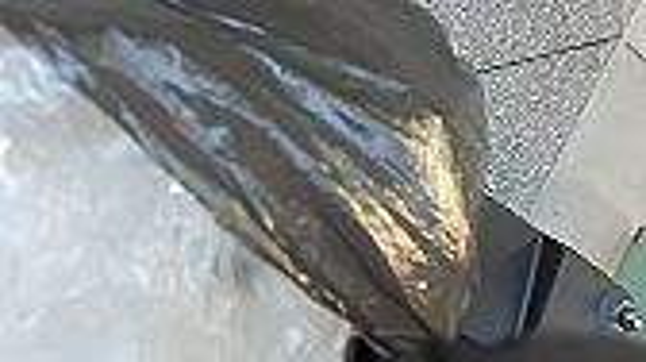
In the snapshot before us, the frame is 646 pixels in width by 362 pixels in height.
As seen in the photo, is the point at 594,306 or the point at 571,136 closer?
the point at 594,306

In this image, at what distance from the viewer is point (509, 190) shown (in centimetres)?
96.5

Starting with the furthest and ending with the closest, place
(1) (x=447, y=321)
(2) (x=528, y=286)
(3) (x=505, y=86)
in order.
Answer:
1. (3) (x=505, y=86)
2. (2) (x=528, y=286)
3. (1) (x=447, y=321)

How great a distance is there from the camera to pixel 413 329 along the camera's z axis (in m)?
0.116

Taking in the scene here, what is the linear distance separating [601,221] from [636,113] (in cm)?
34.7

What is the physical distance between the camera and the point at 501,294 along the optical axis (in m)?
0.564

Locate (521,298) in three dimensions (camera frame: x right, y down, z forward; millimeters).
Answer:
(317, 188, 559)

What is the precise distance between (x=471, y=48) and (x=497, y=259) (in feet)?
1.960

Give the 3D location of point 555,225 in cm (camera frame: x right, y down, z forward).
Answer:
(67.7, 12.8, 101.3)

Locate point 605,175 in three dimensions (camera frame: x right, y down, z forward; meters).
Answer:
(0.851, -0.018, 1.048)

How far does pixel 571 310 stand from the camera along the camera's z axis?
63.5 centimetres

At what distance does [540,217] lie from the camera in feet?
3.268

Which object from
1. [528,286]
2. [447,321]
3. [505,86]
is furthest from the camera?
[505,86]

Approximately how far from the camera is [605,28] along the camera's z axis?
1015mm

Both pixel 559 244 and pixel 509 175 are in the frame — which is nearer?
pixel 559 244

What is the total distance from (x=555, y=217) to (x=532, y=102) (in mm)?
342

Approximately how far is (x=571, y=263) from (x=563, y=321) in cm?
10.5

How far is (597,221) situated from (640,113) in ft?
1.173

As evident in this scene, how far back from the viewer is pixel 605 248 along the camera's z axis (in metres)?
1.068

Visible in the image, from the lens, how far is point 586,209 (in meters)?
1.039

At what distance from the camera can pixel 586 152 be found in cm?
102.4

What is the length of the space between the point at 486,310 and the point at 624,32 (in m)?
1.056
